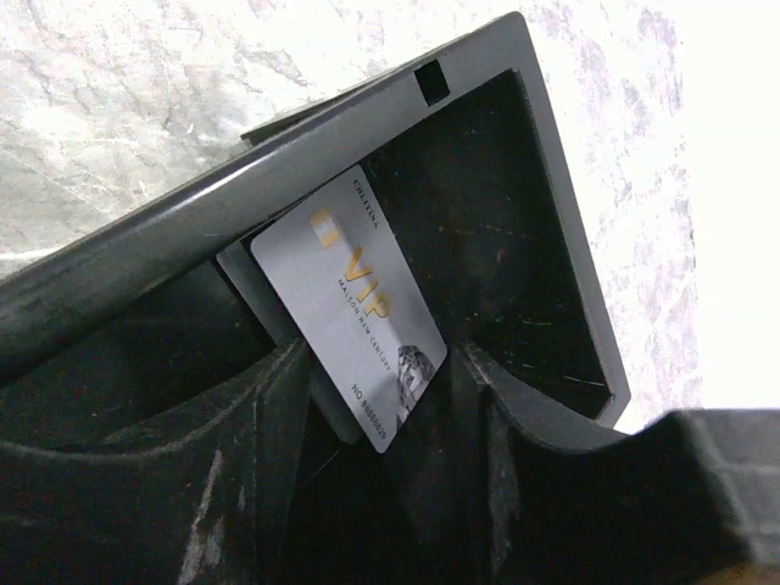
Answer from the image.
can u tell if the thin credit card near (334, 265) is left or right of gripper left
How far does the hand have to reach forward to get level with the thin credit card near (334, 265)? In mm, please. 24 millimeters
